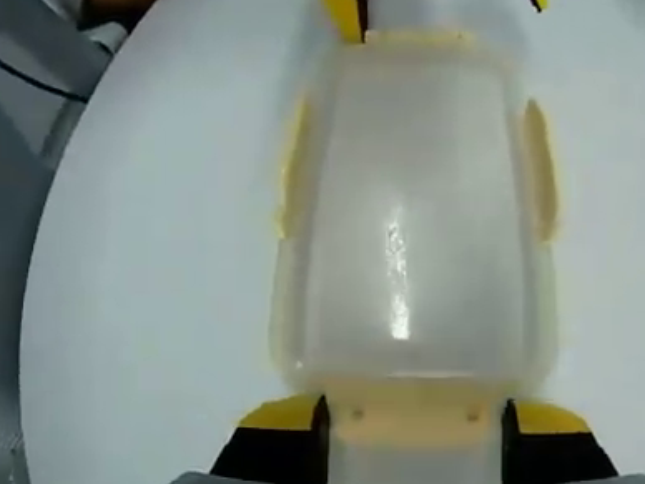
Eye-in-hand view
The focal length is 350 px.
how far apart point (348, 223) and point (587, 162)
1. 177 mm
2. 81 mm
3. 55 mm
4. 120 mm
4
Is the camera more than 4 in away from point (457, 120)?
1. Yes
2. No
1
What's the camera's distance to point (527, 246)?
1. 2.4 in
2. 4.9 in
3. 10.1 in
2
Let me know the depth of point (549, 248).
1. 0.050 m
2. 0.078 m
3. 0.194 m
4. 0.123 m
4
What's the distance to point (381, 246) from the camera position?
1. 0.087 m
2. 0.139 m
2
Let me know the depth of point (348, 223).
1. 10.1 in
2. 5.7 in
2
